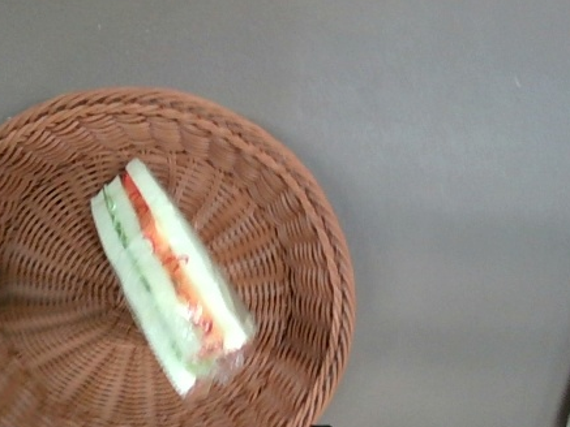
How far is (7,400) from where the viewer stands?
34.0 centimetres

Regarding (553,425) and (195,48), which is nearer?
(195,48)

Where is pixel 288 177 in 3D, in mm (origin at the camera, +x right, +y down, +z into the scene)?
(2, -22, 319)

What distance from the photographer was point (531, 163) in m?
0.40

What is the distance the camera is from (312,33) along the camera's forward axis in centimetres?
36.5

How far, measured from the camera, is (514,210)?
40.7cm

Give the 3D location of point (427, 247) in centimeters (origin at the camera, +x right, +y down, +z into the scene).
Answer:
(10.9, 2.7, 40.2)

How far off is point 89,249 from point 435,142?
264mm

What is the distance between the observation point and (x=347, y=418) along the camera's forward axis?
414 mm

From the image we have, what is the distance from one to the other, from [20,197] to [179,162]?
0.374 feet

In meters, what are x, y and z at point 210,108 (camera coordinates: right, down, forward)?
(-0.046, -0.064, 0.310)

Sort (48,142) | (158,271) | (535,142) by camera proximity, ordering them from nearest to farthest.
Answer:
1. (158,271)
2. (48,142)
3. (535,142)

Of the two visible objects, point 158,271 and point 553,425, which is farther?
point 553,425

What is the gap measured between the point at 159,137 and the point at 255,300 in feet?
0.44

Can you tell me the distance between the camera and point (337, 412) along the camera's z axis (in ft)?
1.35

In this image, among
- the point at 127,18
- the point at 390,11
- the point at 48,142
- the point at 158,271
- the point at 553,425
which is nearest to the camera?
the point at 158,271

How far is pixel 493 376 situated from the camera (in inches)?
16.82

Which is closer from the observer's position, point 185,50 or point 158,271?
point 158,271

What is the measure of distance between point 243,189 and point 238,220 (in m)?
0.02

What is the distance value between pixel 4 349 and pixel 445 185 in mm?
351

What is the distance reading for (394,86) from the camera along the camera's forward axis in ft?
1.24

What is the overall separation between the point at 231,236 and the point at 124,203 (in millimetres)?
85

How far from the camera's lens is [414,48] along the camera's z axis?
37.7 centimetres
